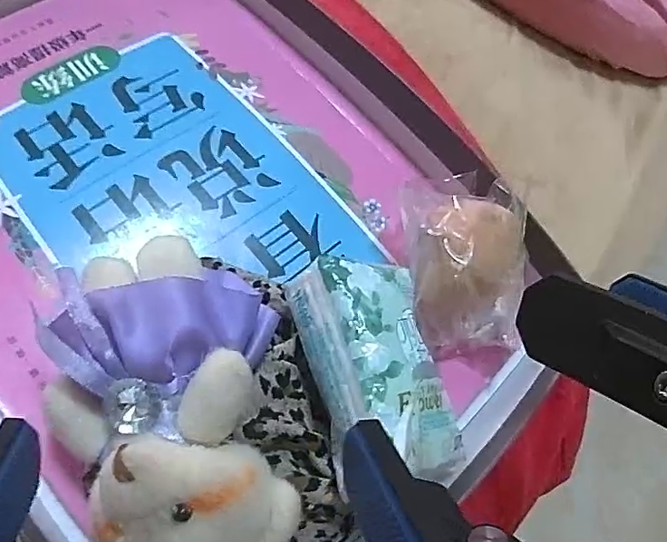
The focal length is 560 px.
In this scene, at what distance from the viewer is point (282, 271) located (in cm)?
22.0

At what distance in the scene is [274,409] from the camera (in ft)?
0.57

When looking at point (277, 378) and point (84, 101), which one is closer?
point (277, 378)

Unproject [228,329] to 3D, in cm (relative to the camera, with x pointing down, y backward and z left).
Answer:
(1.6, -15.3, 2.9)

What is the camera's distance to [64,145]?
21.2 centimetres

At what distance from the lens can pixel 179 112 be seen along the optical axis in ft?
0.77

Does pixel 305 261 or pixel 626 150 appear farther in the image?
pixel 626 150

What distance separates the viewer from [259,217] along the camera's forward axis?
22.7 centimetres

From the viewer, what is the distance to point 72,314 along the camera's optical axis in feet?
0.47

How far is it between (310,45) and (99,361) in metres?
0.20

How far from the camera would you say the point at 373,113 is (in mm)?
268

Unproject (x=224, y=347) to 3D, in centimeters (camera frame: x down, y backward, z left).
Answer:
(2.1, -15.1, 3.0)

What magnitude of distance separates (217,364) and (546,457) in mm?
180

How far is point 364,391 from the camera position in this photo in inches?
6.41

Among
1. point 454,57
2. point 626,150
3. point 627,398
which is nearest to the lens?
point 627,398

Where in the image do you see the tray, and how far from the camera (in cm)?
[177,24], 26.0 cm

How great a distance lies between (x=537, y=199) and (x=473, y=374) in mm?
122

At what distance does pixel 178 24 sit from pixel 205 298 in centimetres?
17.7
